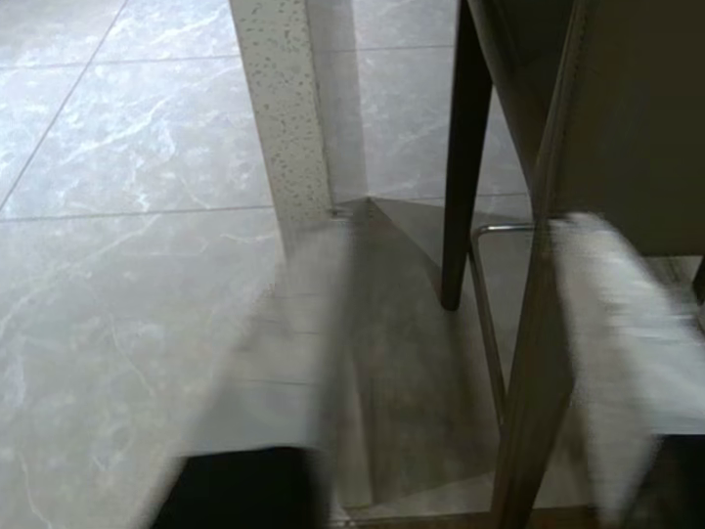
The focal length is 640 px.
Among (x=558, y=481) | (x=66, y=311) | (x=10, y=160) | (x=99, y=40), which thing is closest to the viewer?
(x=558, y=481)

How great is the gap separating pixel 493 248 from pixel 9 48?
4.614 ft

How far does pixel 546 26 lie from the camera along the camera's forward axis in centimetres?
46.4

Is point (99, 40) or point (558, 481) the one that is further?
point (99, 40)

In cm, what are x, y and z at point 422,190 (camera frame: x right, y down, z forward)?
(13.3, -14.0, 119.3)

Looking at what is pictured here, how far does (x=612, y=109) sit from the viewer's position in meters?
0.260

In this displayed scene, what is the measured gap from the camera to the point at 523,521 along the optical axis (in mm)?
591

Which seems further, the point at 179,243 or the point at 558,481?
the point at 179,243

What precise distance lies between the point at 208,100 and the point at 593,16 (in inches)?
52.18

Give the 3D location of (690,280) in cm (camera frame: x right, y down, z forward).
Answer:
(54.6, 2.5, 98.8)

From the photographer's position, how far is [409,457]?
2.693 feet

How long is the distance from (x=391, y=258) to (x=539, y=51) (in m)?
0.653

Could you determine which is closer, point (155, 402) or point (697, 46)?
point (697, 46)

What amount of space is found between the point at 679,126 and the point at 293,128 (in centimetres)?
21.0

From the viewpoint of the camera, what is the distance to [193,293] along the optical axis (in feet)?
3.429

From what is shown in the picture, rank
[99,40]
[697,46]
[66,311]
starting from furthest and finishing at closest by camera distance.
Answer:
[99,40], [66,311], [697,46]

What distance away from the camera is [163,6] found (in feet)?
6.064

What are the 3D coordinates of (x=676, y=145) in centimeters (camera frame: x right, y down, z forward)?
(14.3, -5.3, 27.0)

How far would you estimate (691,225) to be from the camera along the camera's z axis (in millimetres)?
306

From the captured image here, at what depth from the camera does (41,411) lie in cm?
90.5

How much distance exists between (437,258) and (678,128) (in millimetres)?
803

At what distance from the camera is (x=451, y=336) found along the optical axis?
951 millimetres

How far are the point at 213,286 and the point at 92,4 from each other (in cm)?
125.9
